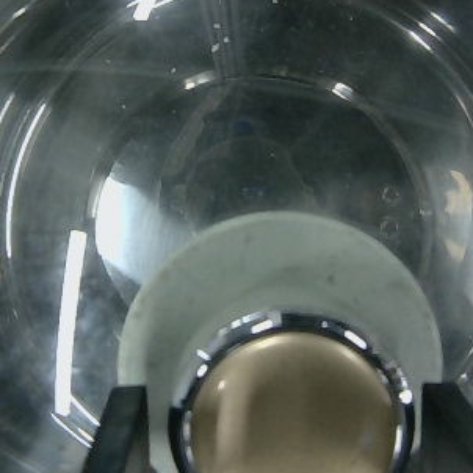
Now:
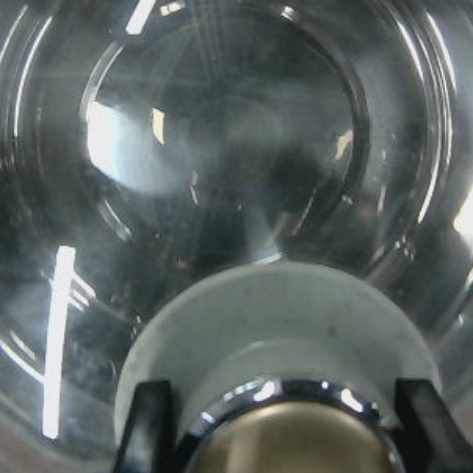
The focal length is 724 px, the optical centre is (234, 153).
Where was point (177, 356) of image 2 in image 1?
moved
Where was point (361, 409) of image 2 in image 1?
moved
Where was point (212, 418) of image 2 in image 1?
moved
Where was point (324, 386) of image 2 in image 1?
moved
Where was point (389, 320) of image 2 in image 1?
moved
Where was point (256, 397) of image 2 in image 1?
moved
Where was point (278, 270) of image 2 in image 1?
moved
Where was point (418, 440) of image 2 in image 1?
on the gripper
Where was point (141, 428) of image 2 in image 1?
on the gripper
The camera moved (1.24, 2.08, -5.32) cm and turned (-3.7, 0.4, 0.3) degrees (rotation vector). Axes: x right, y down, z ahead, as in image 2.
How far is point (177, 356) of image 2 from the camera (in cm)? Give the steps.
Same point in image 1: it moved, so can't triangulate
Depth by eye: about 15.2 cm
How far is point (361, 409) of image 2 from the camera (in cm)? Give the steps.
Same point in image 1: it moved, so can't triangulate
Depth by eye: about 13.1 cm
